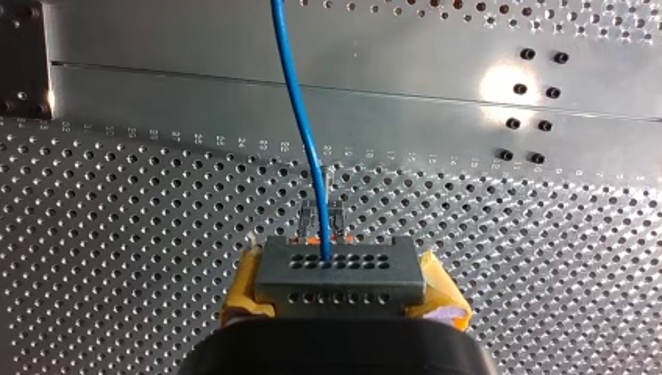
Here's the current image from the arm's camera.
Query: point x=99, y=285 or point x=544, y=24 nearer to camera
Result: Point x=544, y=24.
Query: point x=519, y=316 or point x=520, y=75 nearer to camera
Result: Point x=520, y=75.
Query: quick q: point x=470, y=125 under 0.2 meters from the cam? Write 1 for yes and 0 for no.
Result: 0
Query: what's the real distance point x=99, y=285 to point x=272, y=171
Result: 0.215 meters.
Query: Say the depth of point x=272, y=171.
Result: 0.443 meters.
Query: Camera distance of point x=200, y=47?
Result: 0.409 meters.
Query: how far apart point x=520, y=75 and point x=544, y=24
Result: 0.045 meters.
